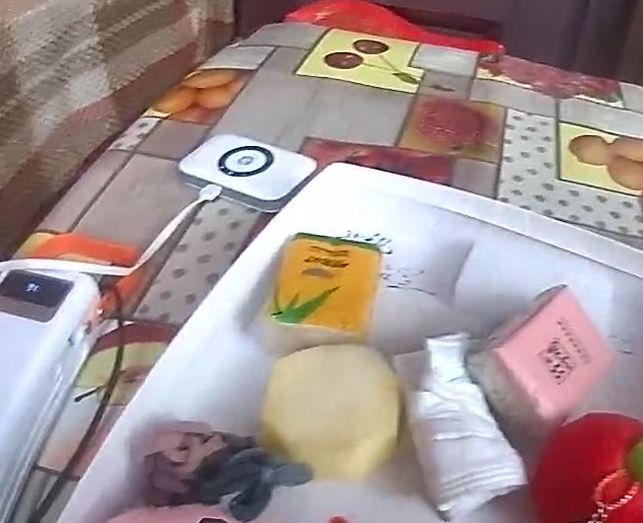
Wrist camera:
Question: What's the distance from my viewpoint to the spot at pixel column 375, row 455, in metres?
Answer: 0.257 metres.

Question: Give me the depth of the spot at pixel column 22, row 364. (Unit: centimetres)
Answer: 28.1 centimetres.

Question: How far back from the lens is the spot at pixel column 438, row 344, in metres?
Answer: 0.270 metres.

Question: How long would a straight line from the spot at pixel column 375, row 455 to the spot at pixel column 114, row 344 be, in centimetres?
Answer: 17.4 centimetres.

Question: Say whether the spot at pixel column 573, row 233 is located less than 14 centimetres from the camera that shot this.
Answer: Nope.

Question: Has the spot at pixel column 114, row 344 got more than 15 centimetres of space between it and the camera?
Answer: Yep.

